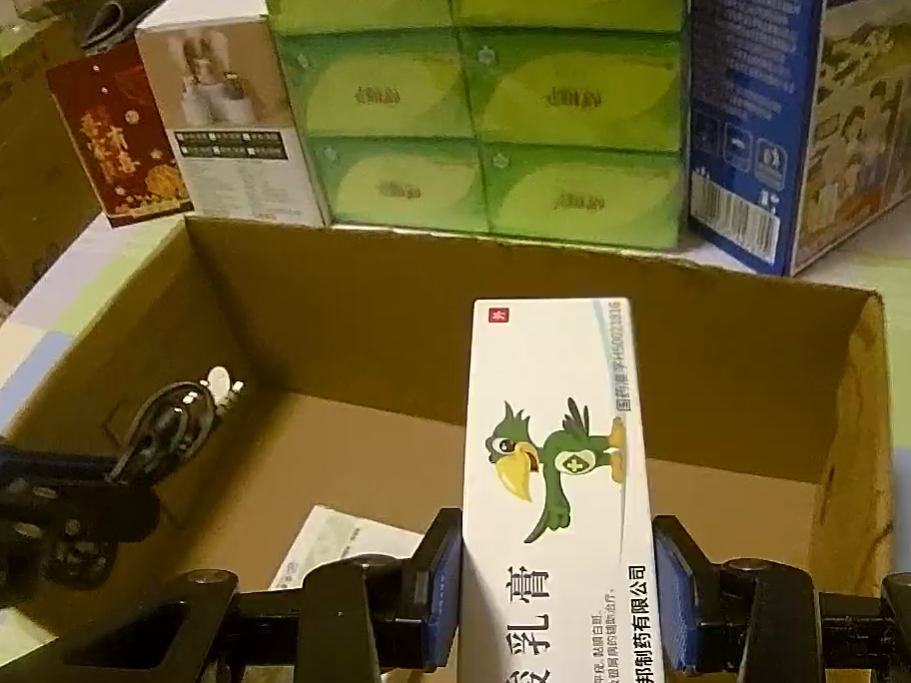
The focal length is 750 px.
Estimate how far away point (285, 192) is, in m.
0.519
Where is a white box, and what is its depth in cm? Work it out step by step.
Position in the image: (556, 592)
Opposite edges: (463, 518), (649, 518)
Apparent size = 649 - 463 = 186 px
Actual size: about 3.3 cm
Depth = focal length * actual size / apparent size = 750 * 3.3 / 186 = 13.3 cm
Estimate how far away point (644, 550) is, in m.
0.127
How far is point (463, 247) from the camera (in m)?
0.308
